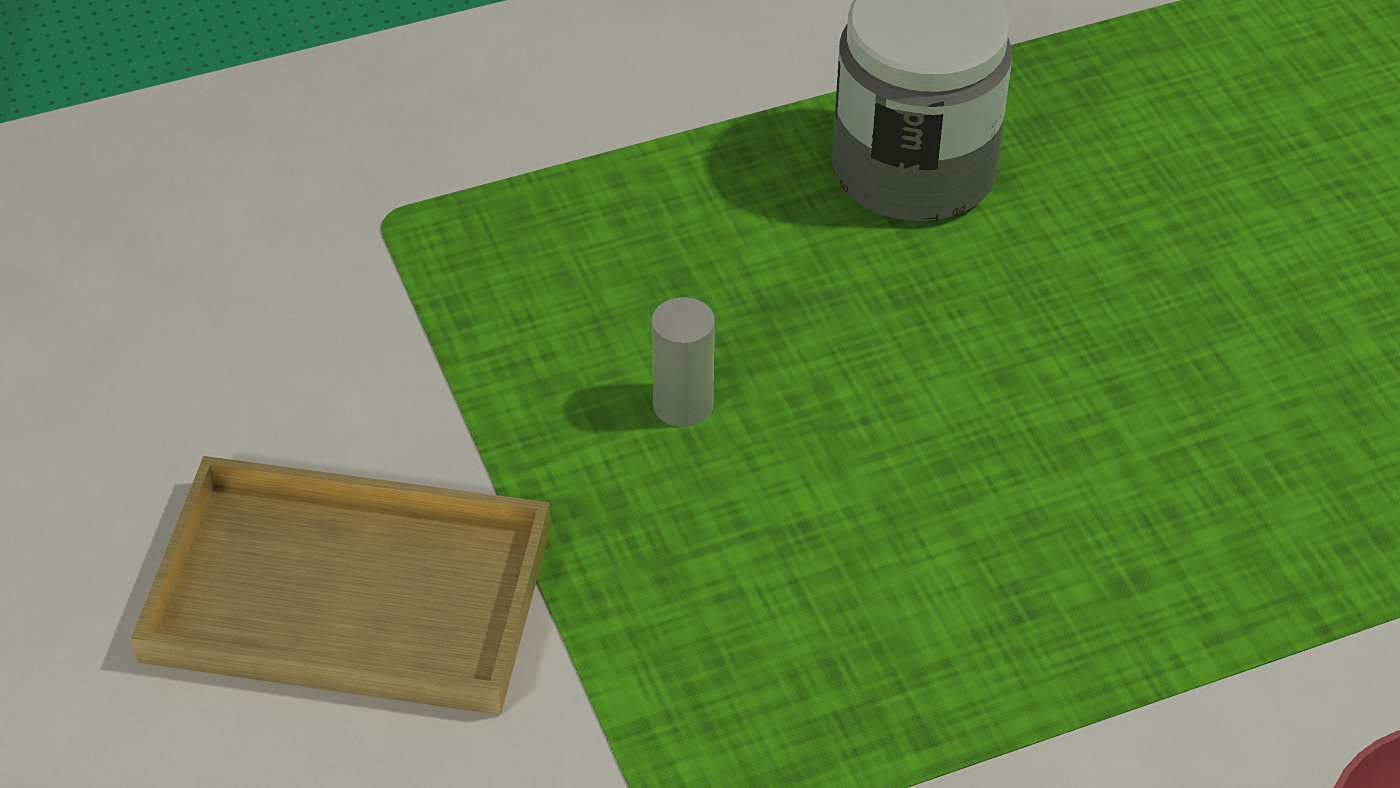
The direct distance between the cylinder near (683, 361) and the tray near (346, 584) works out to one hundred eighty-five millimetres.
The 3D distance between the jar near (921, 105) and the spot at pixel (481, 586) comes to three hundred twenty-three millimetres.
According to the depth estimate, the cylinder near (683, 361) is one thousand one hundred forty-six millimetres from the camera.
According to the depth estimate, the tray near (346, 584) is one thousand one hundred thirteen millimetres from the camera.
